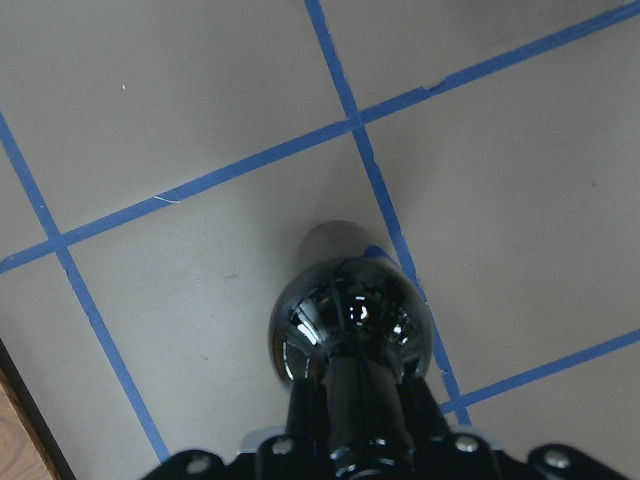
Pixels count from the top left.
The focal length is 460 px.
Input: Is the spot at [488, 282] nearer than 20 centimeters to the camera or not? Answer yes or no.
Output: no
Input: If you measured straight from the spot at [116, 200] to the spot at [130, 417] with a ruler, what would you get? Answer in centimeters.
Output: Looks like 17.7 centimeters.
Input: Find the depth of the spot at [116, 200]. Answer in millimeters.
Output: I'd estimate 348 millimeters.
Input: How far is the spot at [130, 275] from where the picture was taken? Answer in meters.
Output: That's 0.358 meters.
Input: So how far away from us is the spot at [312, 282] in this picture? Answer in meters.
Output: Looks like 0.204 meters.
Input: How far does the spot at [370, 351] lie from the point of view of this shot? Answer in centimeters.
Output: About 16.7 centimeters.
